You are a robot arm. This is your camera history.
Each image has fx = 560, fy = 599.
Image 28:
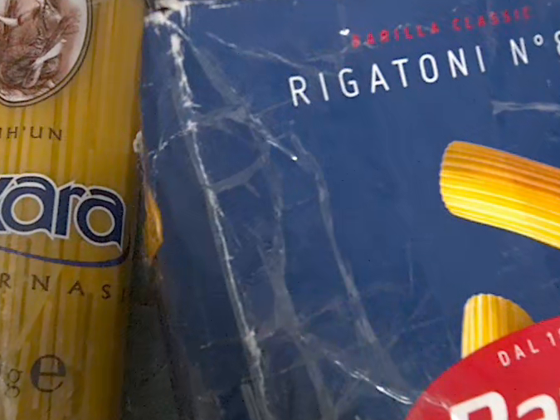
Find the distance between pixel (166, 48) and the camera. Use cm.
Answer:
Estimated at 11.4cm.
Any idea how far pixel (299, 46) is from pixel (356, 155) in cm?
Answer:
approx 2.6cm
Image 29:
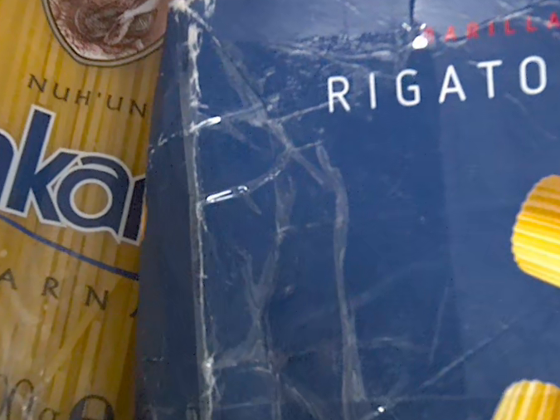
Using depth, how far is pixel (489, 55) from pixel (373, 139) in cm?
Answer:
approx 2.5cm
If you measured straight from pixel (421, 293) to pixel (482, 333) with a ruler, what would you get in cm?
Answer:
That's roughly 1.1cm.
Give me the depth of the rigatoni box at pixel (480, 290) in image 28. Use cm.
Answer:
That's 13.0cm.
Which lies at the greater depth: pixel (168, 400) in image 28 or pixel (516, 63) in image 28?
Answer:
Pixel (168, 400) in image 28 sits farther back.
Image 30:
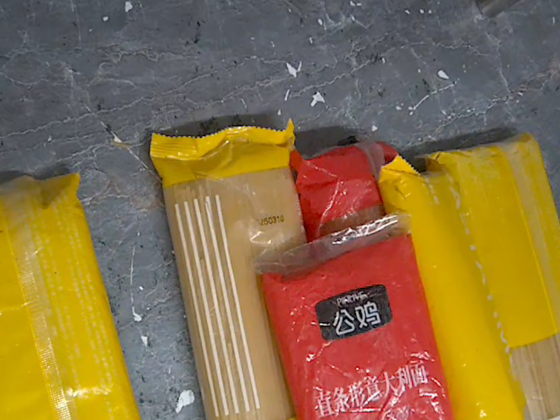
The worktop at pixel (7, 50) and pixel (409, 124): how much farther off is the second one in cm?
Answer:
Pixel (409, 124) is 12.4cm farther back.
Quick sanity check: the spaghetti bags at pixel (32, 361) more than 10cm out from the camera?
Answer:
yes
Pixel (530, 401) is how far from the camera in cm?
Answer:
It's 38.6cm away.
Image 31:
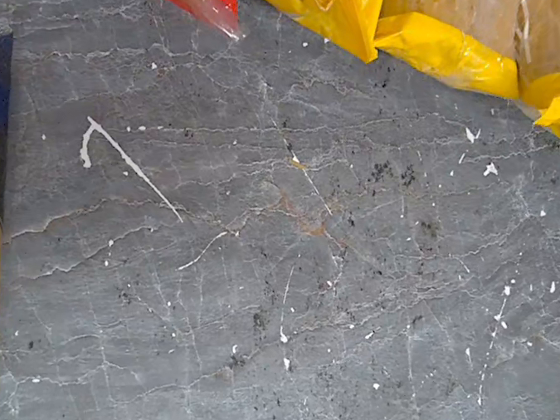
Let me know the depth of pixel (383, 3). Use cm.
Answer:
Approximately 25.3cm.
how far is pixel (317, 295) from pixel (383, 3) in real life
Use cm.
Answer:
They're about 14.2cm apart.
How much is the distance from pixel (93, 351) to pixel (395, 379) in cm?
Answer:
16.8cm
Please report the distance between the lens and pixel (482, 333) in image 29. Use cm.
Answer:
Looks like 9.4cm.
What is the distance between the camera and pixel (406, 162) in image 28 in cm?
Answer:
Depth: 13.3cm.
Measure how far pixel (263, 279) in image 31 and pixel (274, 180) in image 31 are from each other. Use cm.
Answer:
Close to 5.3cm.
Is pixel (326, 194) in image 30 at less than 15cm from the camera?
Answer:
no
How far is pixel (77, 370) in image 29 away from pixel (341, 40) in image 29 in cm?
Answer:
Roughly 8.0cm.
